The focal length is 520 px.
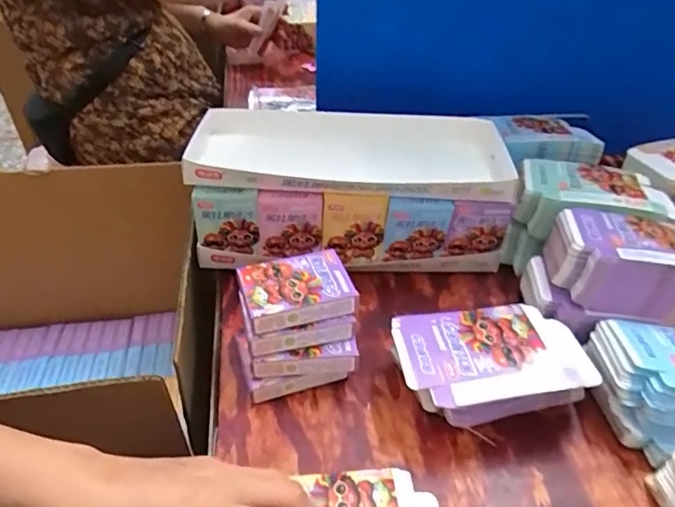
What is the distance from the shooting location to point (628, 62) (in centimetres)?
51.5

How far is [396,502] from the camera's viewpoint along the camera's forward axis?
382 millimetres

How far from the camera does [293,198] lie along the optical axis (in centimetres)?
52.3

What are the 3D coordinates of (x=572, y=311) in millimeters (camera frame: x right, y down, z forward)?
(216, 53, 472)

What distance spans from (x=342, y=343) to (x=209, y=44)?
862mm

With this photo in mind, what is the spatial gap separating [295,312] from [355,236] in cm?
15.0

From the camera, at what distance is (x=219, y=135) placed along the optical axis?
612 millimetres

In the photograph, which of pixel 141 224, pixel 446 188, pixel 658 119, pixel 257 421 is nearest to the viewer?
pixel 257 421

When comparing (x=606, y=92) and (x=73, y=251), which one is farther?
(x=73, y=251)

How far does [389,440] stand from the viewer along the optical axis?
0.426 metres

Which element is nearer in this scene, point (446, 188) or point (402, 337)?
point (402, 337)

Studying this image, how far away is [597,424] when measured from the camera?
443mm

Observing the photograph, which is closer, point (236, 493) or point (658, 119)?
point (236, 493)

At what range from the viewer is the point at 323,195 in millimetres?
518

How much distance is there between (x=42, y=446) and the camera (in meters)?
0.312

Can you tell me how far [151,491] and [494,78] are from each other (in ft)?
1.717

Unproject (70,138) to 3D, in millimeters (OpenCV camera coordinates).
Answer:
(-471, -204, 909)

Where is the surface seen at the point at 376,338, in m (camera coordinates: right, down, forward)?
(0.039, 0.085, 0.512)

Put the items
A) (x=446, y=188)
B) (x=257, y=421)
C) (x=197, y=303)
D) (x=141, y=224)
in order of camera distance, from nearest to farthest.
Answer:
1. (x=257, y=421)
2. (x=446, y=188)
3. (x=197, y=303)
4. (x=141, y=224)

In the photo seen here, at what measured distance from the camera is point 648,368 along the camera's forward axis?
1.338 feet

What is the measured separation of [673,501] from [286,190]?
16.15 inches

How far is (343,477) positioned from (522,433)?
157 mm

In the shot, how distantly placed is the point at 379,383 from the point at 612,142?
537mm
